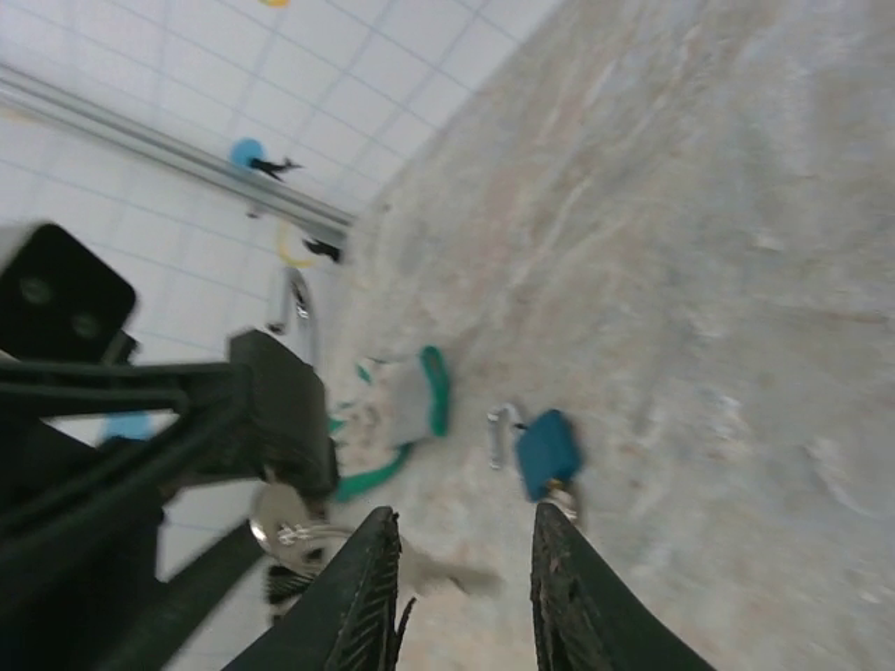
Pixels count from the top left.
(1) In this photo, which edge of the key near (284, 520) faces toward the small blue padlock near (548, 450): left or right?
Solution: right
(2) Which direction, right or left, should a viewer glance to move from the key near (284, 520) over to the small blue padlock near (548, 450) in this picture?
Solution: right
